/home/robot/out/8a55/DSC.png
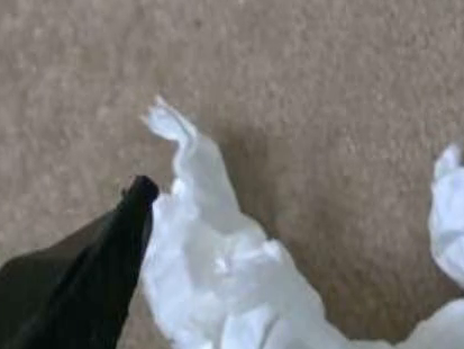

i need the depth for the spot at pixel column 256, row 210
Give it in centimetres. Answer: 18.9 centimetres
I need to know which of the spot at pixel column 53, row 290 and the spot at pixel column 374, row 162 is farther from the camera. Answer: the spot at pixel column 374, row 162
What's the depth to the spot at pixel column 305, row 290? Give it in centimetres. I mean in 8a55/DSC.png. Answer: 16.1 centimetres
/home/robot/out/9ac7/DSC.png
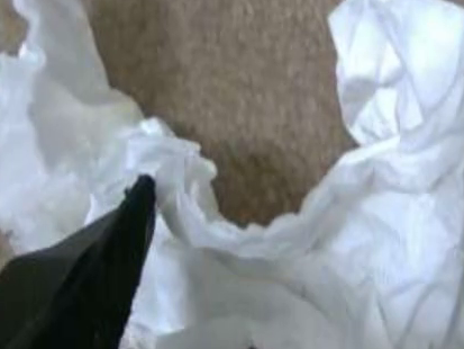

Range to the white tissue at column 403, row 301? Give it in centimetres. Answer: 10.2 centimetres
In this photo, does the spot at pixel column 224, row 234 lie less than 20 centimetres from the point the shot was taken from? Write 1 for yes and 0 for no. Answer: 1
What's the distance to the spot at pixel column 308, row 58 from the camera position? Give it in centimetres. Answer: 14.2 centimetres
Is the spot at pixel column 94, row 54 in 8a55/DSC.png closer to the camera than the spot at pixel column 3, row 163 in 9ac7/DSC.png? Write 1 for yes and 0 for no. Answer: 0
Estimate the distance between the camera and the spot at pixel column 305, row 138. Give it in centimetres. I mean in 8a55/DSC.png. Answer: 18.8 centimetres
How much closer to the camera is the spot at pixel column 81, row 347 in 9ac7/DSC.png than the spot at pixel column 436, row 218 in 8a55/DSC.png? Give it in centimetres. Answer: 5.5 centimetres
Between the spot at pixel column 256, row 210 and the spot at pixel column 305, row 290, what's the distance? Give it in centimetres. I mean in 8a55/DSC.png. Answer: 3.5 centimetres
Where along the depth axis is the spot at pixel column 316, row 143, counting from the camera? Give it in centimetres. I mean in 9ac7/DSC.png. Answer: 13.6 centimetres
